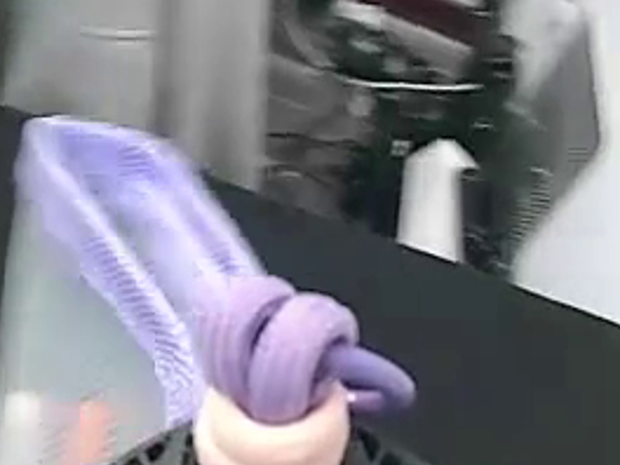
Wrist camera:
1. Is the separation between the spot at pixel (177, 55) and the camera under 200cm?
yes
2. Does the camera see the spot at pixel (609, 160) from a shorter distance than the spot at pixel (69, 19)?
no
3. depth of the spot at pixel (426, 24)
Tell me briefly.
186.3cm.
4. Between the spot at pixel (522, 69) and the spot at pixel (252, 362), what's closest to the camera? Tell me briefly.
Looks like the spot at pixel (252, 362).
